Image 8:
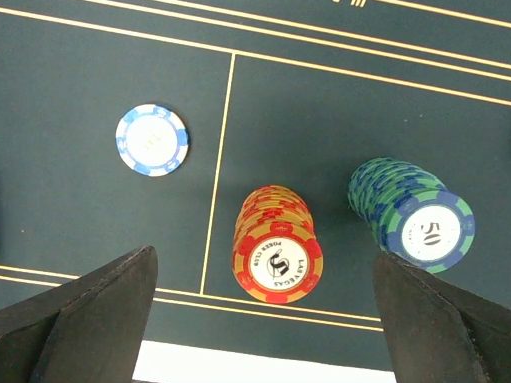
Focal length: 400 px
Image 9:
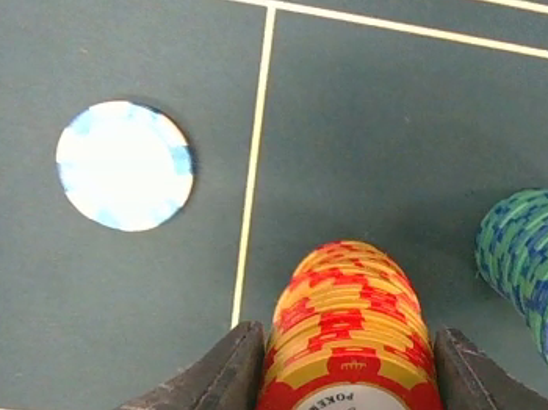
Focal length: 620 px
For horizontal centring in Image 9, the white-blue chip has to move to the right.
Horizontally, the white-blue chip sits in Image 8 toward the left.
